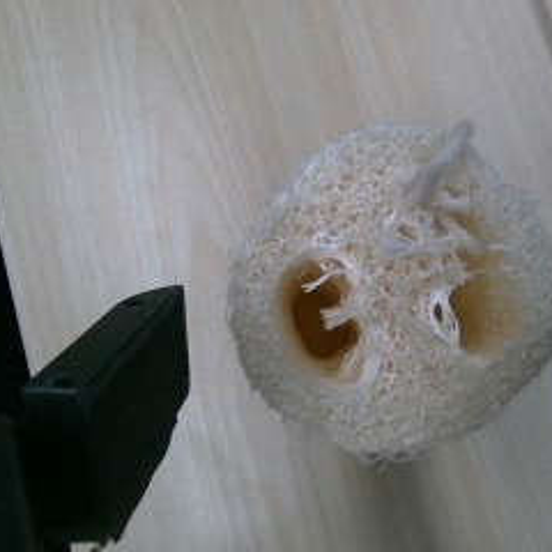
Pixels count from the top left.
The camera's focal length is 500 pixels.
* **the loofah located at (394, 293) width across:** 2.4 in.
